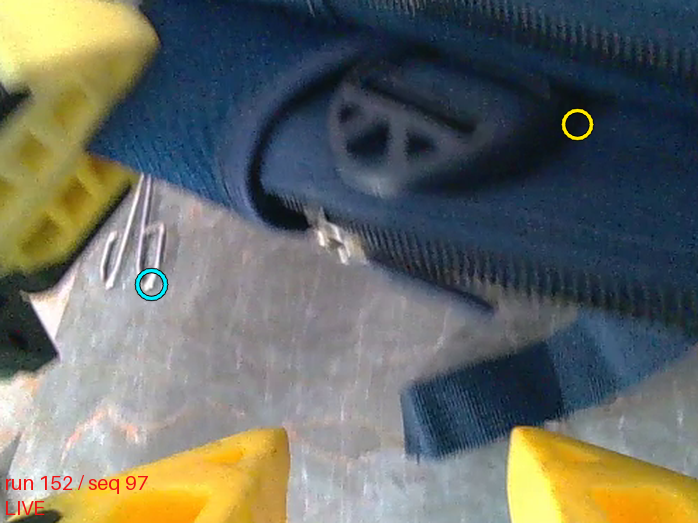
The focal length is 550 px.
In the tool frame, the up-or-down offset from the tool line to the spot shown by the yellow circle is 4.9 centimeters up.
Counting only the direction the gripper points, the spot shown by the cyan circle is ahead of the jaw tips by 26.4 centimeters.
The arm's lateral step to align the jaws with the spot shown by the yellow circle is 3.1 centimeters right.
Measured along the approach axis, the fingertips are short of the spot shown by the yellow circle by 2.9 centimeters.
